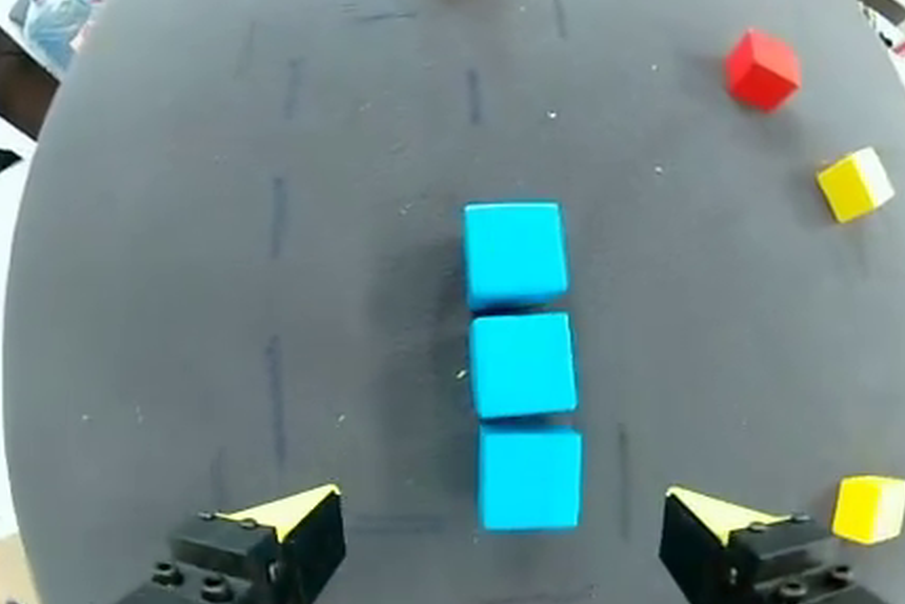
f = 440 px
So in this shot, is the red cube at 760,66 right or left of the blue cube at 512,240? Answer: Right
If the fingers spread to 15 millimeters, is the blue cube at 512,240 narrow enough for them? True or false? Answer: False
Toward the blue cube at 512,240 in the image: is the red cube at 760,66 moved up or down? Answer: Down
